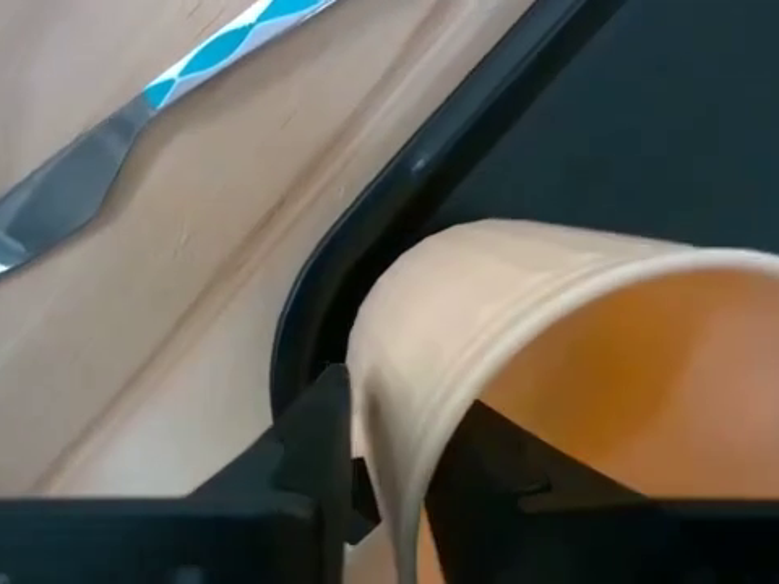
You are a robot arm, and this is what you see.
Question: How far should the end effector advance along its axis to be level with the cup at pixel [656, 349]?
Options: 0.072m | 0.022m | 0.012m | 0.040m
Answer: 0.022m

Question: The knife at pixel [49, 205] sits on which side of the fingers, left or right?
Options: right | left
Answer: left

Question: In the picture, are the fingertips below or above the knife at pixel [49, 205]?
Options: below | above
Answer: below

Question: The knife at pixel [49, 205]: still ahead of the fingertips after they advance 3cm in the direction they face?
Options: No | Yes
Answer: Yes

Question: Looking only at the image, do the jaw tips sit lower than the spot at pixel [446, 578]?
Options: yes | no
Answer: no

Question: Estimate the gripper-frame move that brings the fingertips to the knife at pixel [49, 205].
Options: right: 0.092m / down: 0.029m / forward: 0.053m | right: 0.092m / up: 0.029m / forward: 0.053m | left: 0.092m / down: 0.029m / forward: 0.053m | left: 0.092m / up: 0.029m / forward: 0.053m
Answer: left: 0.092m / up: 0.029m / forward: 0.053m

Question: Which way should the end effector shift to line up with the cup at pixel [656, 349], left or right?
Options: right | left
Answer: right

